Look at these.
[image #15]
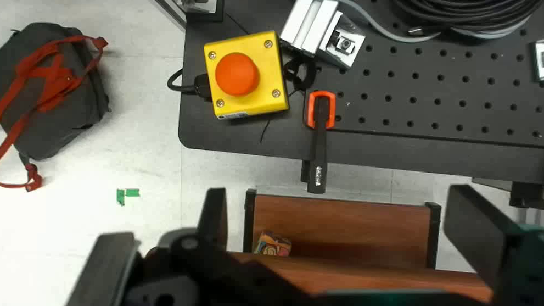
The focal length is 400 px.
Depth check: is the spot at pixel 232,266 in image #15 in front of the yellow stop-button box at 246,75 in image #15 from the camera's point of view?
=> Yes.
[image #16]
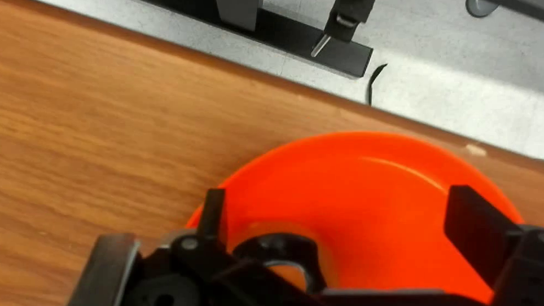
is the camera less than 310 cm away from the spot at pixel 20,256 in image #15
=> Yes.
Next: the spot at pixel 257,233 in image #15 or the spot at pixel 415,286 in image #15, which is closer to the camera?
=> spot at pixel 415,286 in image #15
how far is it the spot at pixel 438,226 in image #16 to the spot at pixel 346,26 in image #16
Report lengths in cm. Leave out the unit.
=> 16.8
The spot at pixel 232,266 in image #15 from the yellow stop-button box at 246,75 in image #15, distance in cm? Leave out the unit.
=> 30.7
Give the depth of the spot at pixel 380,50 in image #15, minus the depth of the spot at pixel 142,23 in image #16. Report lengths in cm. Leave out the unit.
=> -50.7
